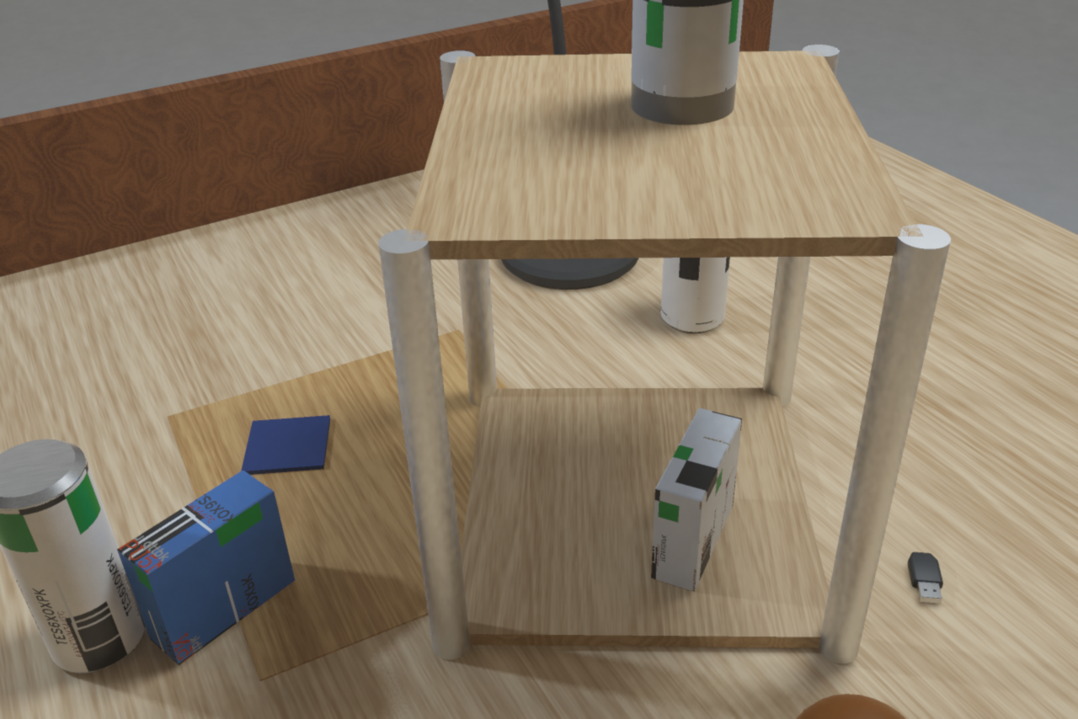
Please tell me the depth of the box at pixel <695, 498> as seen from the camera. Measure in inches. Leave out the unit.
22.5
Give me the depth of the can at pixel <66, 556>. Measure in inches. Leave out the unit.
21.2
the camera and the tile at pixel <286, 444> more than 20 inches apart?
Yes.
